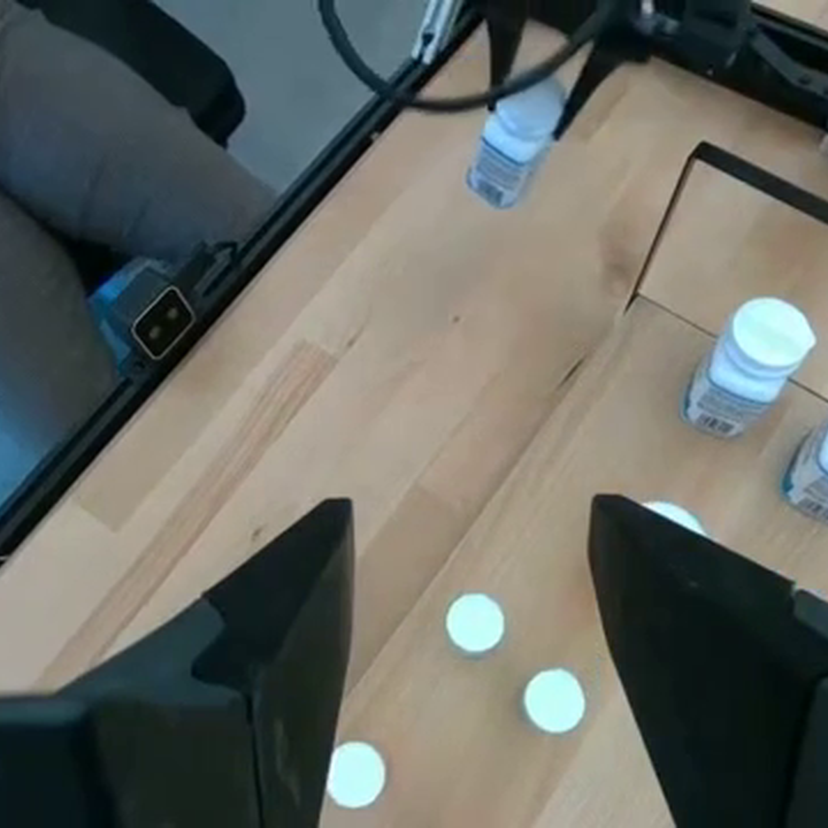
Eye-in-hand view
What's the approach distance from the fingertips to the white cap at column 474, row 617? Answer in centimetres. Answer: ~19.4 cm
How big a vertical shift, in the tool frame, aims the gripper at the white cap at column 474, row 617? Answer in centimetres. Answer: Down 15.4 cm
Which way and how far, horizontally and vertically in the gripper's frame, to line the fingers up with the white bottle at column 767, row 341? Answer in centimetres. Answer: Right 16.5 cm and down 3.9 cm
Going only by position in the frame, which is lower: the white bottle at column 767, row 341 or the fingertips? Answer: The fingertips
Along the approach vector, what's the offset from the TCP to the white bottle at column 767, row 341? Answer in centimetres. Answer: ~25.8 cm
